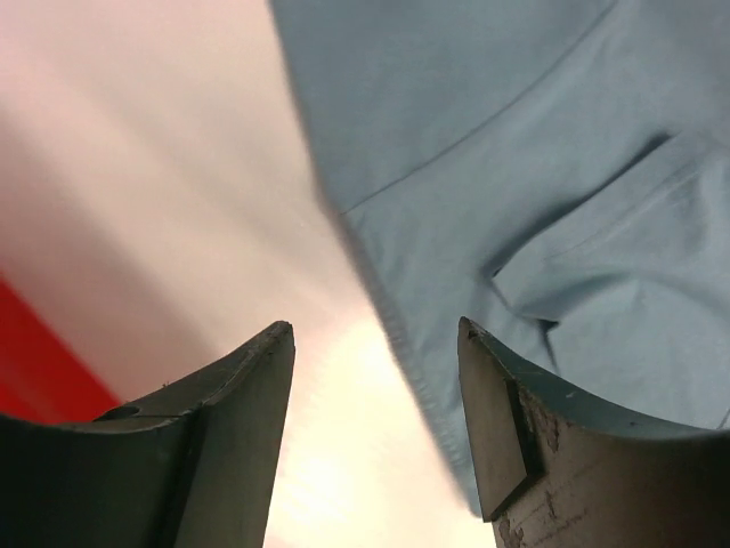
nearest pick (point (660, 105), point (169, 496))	point (169, 496)
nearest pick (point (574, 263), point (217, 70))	point (217, 70)
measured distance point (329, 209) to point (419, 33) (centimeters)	9.4
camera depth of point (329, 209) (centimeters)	21.4
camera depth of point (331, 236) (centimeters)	21.6
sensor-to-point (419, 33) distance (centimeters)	21.1
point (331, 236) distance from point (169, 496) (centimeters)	16.2
